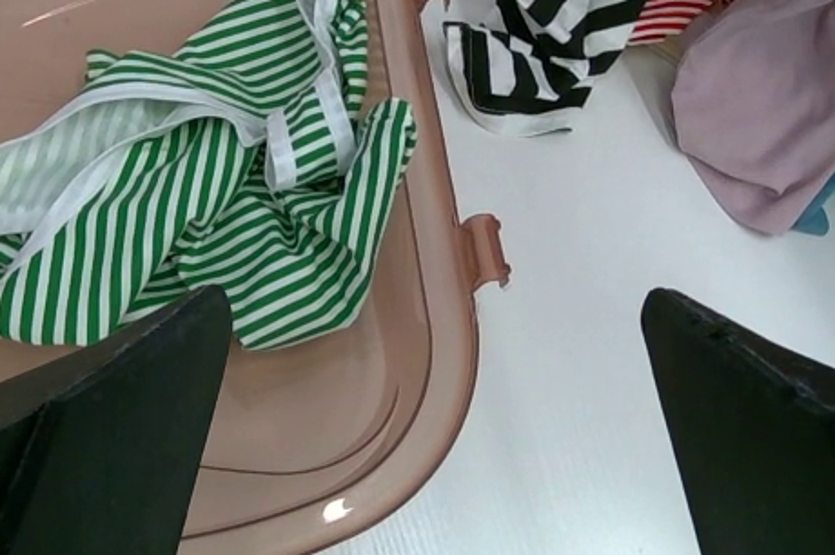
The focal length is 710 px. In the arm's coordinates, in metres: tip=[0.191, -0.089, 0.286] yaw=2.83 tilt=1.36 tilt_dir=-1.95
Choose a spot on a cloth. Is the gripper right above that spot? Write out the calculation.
Cloth: at (213, 164)
Where the gripper would land: (306, 464)
Gap right in the picture ≈ -0.068 m
Gap up in the picture ≈ 0.149 m
Picture right, in the arm's axes = (cos(yaw), sin(yaw)) = (cos(2.83), sin(2.83)) = (-0.952, 0.307)
Picture up, in the arm's axes = (-sin(yaw), cos(yaw)) = (-0.307, -0.952)
Move = gap right × picture right + gap up × picture up = -0.068 × (-0.952, 0.307) + 0.149 × (-0.307, -0.952) = (0.019, -0.163) m
Target = tip + move = (0.191, -0.089) + (0.019, -0.163) = (0.210, -0.252) m
Length of the move = √(0.019² + (-0.163)²) = 0.164 m
Lined up (within 0.02 m)? 0.164 ≥ 0.02, so no
